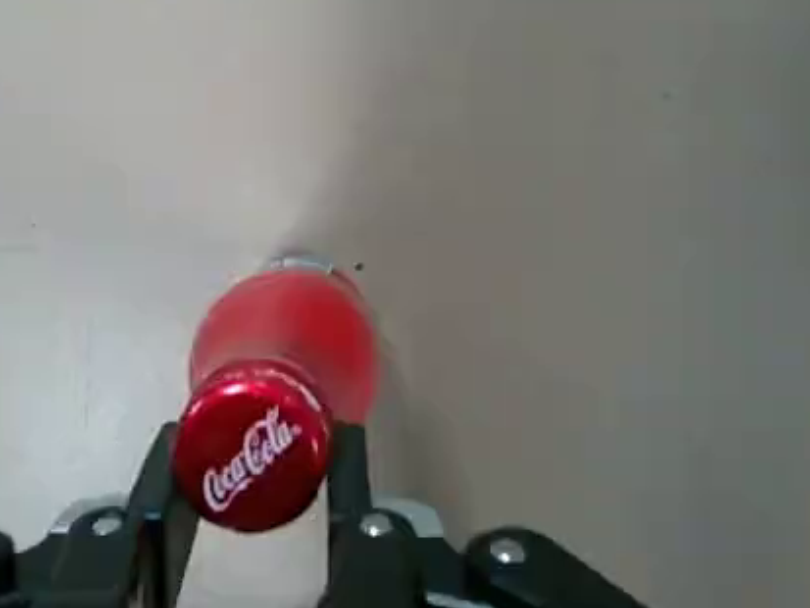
**Starting from the centre of the picture, which direction leads toward the cap at (255, 428), left or right?**
left

**Would the right arm have the shorter reach to the cap at (255, 428), if arms stood at the photo's left and right edges?**
no

